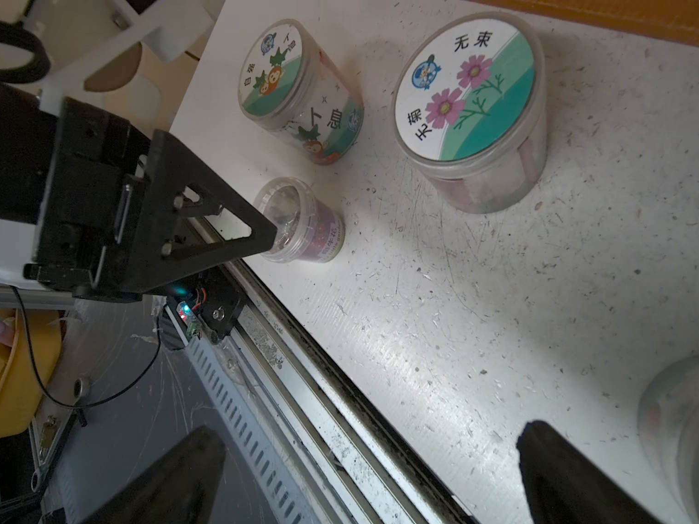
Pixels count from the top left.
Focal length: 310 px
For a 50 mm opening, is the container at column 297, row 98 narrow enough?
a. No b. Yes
a
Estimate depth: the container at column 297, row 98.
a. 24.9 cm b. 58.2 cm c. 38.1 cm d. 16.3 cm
a
